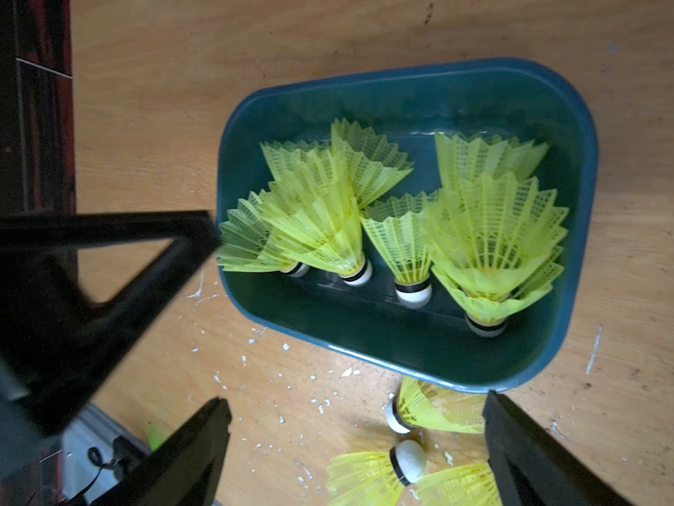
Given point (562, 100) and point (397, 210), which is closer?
point (562, 100)

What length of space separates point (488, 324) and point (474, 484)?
111 millimetres

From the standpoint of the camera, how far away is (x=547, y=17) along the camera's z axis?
0.173m

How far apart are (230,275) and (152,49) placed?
12.69 inches

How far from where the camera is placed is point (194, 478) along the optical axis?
0.085 m

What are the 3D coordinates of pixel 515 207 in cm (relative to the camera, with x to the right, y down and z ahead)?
(9.4, -2.2, 14.6)

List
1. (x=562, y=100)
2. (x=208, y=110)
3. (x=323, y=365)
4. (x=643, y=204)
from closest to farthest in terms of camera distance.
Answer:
(x=562, y=100), (x=643, y=204), (x=323, y=365), (x=208, y=110)

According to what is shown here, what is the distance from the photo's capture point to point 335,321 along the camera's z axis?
0.726 ft

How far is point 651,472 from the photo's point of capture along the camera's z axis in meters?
0.166

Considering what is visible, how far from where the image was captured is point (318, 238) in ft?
0.612

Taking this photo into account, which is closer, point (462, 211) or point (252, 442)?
point (462, 211)

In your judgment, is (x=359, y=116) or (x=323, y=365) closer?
(x=359, y=116)

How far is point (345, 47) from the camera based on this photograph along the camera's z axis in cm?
23.9

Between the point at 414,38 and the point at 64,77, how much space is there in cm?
60.9

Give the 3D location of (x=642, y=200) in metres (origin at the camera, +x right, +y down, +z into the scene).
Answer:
(0.179, -0.029, 0.158)

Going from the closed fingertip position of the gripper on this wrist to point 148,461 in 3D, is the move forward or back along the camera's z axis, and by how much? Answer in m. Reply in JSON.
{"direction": "back", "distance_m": 0.023}

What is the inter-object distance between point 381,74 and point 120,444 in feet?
1.988

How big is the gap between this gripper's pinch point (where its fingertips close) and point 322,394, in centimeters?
20.1

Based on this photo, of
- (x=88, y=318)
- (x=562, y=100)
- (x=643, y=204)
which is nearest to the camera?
(x=88, y=318)

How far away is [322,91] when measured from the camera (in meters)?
0.188

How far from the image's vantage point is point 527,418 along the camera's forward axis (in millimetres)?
73

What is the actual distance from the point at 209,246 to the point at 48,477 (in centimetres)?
85.0

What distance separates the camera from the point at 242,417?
0.339 m

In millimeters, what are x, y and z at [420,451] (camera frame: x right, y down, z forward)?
(67, 148, 225)

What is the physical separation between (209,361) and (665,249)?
0.424 m

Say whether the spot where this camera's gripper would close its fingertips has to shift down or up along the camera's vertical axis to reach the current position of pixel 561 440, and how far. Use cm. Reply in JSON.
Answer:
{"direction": "down", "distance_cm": 6.9}

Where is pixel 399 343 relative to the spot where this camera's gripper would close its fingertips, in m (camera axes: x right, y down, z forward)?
(0.039, 0.008, 0.099)
